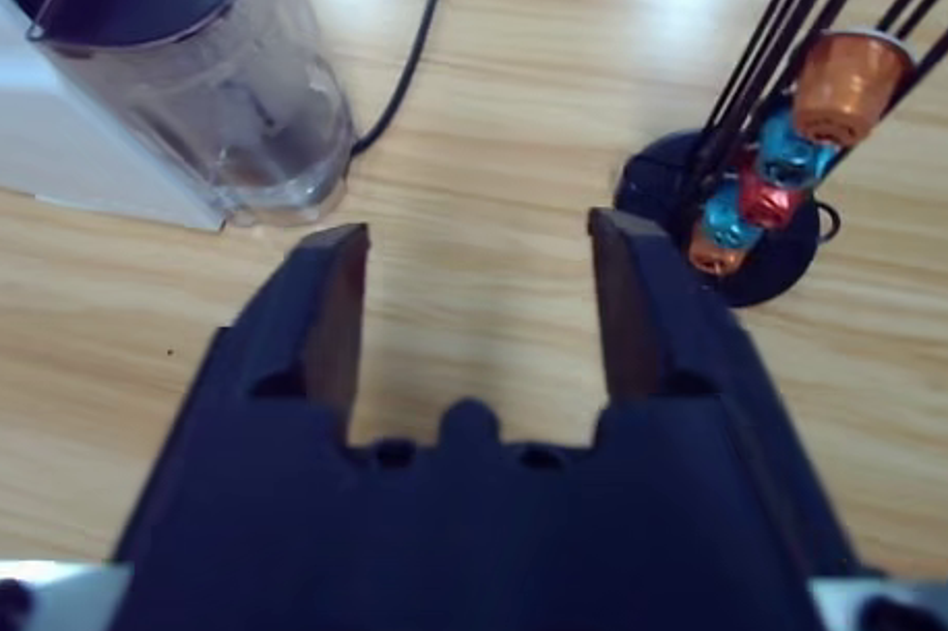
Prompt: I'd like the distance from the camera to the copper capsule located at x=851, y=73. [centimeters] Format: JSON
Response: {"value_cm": 18.6}

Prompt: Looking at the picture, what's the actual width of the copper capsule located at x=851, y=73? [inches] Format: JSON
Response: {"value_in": 1.1}

